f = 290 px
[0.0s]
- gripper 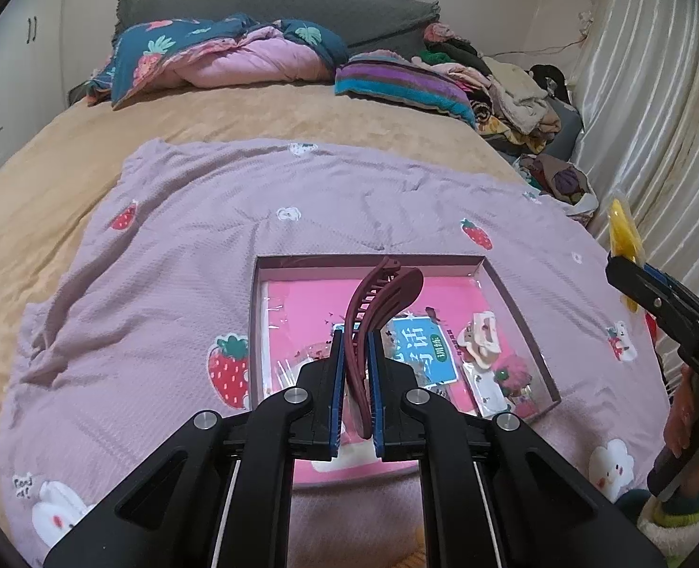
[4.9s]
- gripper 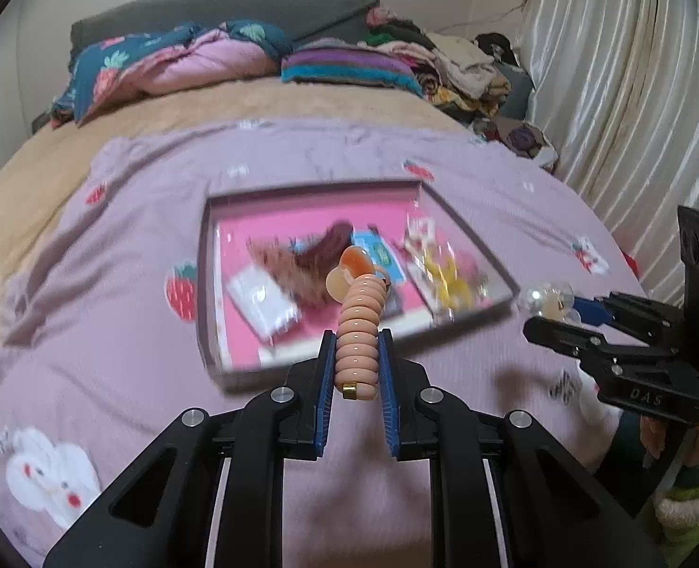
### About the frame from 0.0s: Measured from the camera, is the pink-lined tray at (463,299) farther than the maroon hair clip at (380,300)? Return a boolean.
True

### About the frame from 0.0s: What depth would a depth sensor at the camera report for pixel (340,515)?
18.3 cm.

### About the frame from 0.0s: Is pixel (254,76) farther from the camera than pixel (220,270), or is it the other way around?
Pixel (254,76).

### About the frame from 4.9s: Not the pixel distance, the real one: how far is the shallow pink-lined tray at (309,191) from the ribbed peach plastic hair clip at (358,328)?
28.4 cm.

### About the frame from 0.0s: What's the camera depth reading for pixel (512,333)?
32.5 cm.

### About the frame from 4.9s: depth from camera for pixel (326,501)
16.3 cm.

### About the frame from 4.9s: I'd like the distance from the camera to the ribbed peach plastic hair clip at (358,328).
11.6 cm.

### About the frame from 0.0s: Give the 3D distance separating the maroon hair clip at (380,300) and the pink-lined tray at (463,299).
27.2 cm.

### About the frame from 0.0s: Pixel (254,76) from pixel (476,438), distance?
121.2 cm.

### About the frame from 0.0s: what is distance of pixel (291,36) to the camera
82.7 cm.

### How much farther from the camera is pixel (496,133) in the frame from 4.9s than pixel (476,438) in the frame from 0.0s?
128.4 cm.

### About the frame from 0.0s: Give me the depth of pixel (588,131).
119.3 cm.

